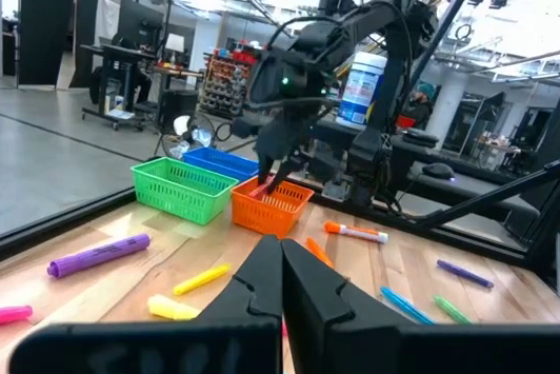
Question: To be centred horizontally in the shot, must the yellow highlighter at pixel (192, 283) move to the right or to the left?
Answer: Right

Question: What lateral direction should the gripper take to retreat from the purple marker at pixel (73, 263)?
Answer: Right

